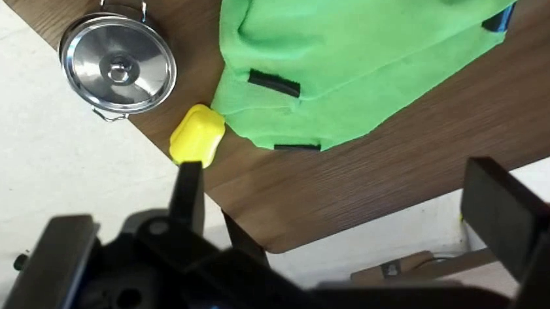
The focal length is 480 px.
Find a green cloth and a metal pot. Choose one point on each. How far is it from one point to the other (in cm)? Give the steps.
Green cloth: pixel (363, 29), depth ~ 38.8 cm
Metal pot: pixel (116, 57), depth ~ 41.0 cm
Gap in the image plane ~ 20.7 cm
Depth gap = 41.0 - 38.8 = 2.2 cm
Distance = sqrt(gap in the image plane**2 + depth gap**2) = sqrt(20.7**2 + 2.2**2) = 20.8 cm
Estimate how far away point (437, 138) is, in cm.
48.5
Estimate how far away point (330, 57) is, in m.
0.409
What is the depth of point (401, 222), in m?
1.674
